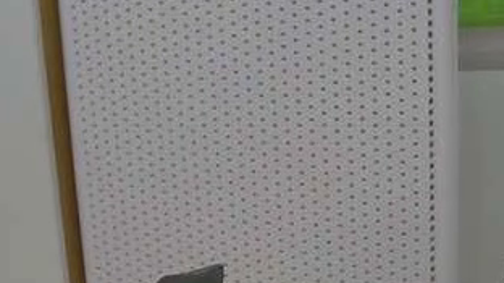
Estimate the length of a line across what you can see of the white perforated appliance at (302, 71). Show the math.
Real size: about 54.2 cm
Edge pixels: (68, 95), (454, 57)
Size in pixels = sqrt((454 - 68)^2 + (95 - 57)^2) = 388 px
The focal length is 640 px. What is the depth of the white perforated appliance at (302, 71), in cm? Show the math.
Depth = focal length * real size / size in pixels = 640 * 54.2 / 388 = 89.4 cm
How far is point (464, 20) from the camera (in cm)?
121.3
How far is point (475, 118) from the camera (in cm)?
127.9
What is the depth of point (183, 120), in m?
0.88
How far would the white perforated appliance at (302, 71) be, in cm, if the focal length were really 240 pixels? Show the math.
Depth = focal length * real size / size in pixels = 240 * 54.2 / 388 = 33.5 cm
